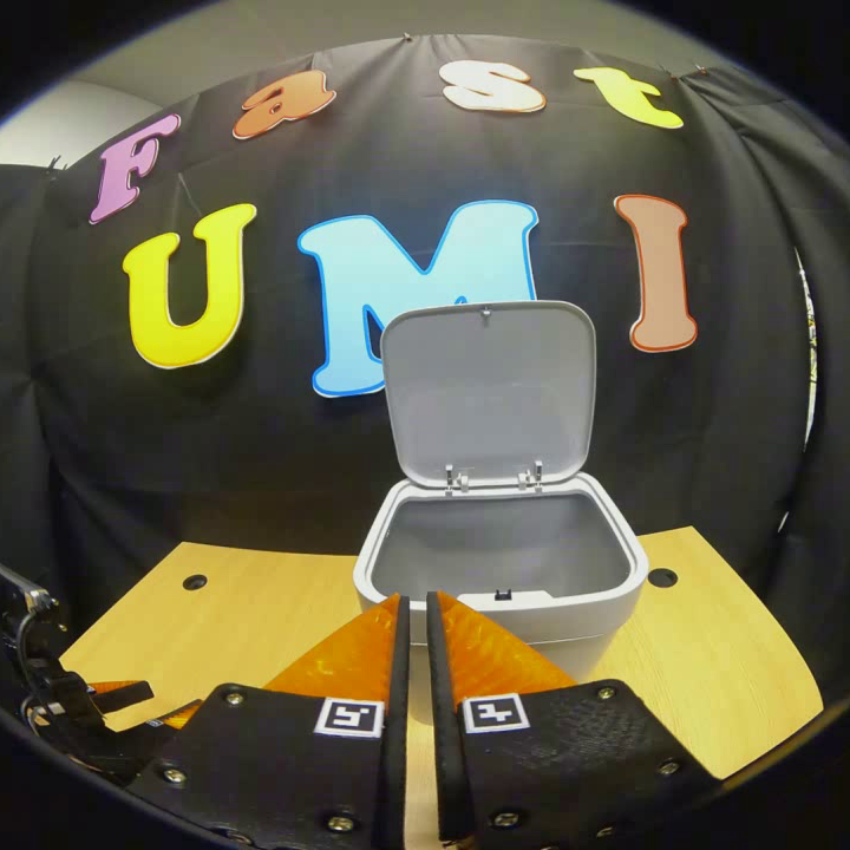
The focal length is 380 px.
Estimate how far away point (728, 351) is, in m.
0.465
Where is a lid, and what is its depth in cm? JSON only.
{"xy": [489, 364], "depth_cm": 31.8}
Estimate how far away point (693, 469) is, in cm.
54.9
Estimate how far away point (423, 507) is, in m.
0.380
